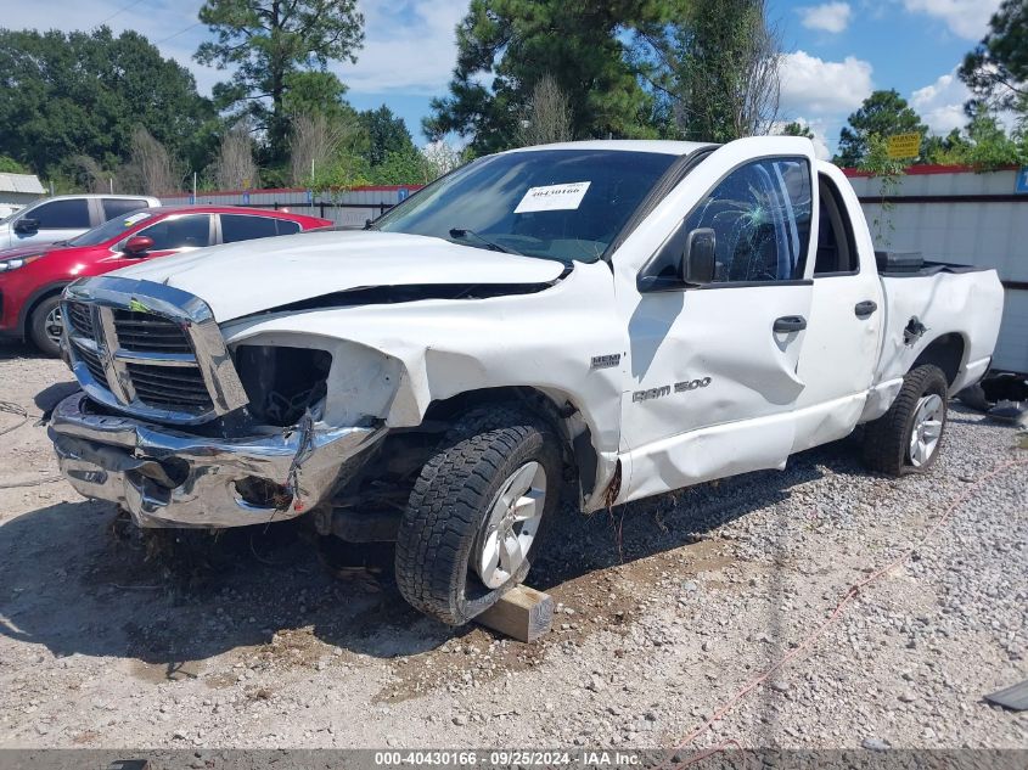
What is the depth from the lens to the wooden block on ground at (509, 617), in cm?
364.1
